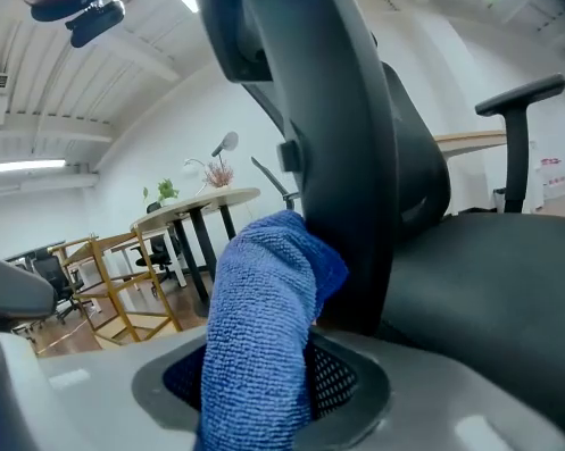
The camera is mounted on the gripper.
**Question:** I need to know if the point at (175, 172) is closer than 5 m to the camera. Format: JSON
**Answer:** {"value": true}

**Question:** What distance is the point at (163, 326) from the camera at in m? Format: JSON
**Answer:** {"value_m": 0.64}

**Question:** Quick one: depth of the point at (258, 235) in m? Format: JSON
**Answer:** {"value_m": 0.09}

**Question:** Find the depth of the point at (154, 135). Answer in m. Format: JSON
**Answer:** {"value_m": 1.97}

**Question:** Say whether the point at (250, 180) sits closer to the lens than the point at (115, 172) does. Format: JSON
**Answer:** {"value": true}

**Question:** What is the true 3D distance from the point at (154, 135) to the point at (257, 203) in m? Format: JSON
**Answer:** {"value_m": 1.92}

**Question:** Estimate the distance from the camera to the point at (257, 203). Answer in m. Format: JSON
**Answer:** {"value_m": 1.91}

